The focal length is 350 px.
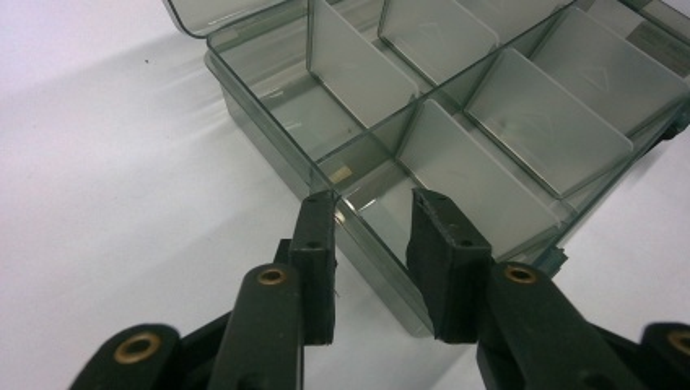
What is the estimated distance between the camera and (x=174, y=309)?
0.123 m

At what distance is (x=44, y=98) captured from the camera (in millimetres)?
154

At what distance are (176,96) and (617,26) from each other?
224 mm

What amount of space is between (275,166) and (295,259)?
84 millimetres

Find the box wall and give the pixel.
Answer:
[358, 182]

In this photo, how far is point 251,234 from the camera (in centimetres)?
13.9

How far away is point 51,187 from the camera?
0.137m

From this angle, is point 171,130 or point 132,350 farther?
point 171,130

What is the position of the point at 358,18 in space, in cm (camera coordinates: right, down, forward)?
(0.7, -9.2, 18.3)

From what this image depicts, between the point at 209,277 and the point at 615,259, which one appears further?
the point at 615,259

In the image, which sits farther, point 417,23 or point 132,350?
point 417,23

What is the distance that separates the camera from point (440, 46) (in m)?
0.165

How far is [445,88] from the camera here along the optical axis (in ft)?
0.437

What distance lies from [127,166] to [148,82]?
0.152 feet

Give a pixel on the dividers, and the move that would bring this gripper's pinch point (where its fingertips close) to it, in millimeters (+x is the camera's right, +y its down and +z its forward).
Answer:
[358,73], offset (-4, -58, 33)

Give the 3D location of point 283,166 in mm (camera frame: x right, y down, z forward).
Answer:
(-24, -11, 140)

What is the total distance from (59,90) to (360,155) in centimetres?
14.3

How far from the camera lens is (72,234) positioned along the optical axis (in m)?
0.130

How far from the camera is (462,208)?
132 mm
